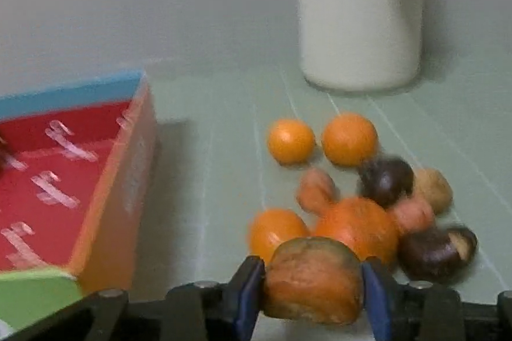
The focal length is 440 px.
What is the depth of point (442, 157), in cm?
31.5
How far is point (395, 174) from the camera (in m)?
0.24
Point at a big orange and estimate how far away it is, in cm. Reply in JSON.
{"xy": [358, 228], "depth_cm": 19.4}
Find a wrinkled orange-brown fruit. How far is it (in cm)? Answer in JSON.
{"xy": [312, 281], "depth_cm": 13.2}
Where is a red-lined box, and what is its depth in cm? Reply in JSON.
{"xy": [11, 188], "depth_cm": 27.8}
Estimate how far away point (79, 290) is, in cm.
13.0
